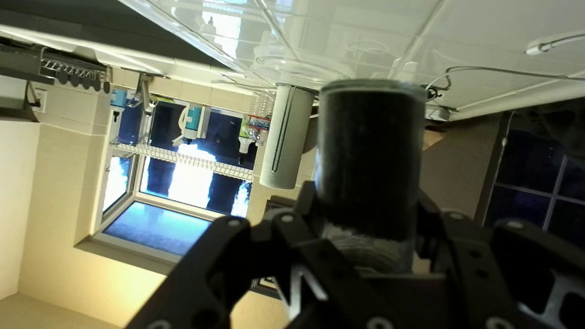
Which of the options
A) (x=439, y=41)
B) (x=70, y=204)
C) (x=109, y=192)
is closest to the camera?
(x=439, y=41)

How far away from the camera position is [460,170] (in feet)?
4.407

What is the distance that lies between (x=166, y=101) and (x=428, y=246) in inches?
78.40

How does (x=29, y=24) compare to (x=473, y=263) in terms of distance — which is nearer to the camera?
(x=473, y=263)

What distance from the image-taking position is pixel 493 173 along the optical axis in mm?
1326

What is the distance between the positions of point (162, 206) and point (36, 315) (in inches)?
34.36

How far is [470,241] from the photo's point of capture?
4.04 inches

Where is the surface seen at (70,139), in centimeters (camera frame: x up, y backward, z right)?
(14.4, -180.0, -120.6)

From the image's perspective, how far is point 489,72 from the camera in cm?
38.7

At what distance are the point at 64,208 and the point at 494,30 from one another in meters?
2.160

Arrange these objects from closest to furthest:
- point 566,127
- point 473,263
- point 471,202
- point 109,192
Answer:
point 473,263 → point 566,127 → point 471,202 → point 109,192

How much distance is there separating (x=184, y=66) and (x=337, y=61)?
2.419ft

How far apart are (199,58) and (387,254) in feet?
3.213

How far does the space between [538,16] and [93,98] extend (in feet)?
6.422

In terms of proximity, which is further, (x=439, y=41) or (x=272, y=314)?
(x=272, y=314)

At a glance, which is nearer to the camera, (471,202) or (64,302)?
(471,202)

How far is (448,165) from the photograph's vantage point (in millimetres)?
1347

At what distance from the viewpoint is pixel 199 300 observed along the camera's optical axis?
83 millimetres

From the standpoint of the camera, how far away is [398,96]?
12.2cm

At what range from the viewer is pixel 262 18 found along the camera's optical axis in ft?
1.200

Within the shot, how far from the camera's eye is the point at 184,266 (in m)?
0.096

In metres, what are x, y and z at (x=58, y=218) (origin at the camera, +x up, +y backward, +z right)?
(-0.290, -1.864, -1.312)

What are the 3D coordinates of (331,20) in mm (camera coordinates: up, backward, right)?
(141, -326, 35)
